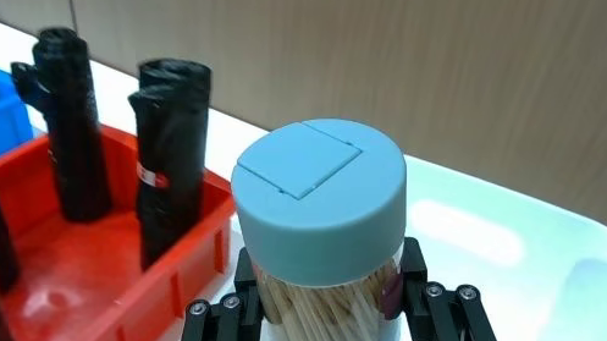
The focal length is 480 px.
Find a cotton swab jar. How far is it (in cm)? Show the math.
Location: (319, 185)
Endpoints: (244, 240), (402, 240)
Size in pixels = 402 − 244 = 158 px
Real size ≈ 4.1 cm
Distance = focal length × real size ÷ size in pixels = 480 × 4.1 ÷ 158 = 12.5 cm
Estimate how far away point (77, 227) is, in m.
0.399
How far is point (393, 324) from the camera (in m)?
0.142
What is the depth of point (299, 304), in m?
0.124
